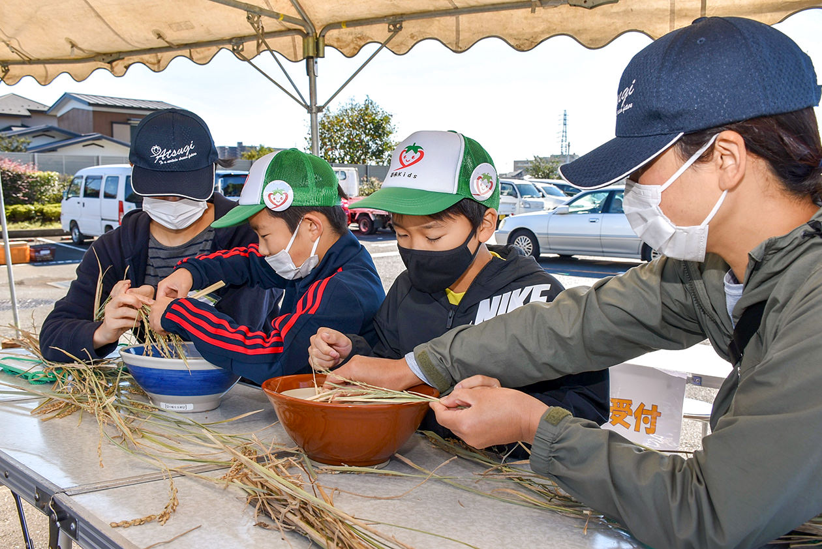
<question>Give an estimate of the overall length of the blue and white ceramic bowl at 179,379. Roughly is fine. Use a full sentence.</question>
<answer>At its longest, the blue and white ceramic bowl at 179,379 measures roughly 0.2 m.</answer>
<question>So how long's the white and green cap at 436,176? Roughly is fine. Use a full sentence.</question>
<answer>The overall length of the white and green cap at 436,176 works out to 0.3 m.</answer>
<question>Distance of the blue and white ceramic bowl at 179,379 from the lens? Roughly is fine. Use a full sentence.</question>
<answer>In this image, the depth of the blue and white ceramic bowl at 179,379 is roughly 1.7 m.</answer>
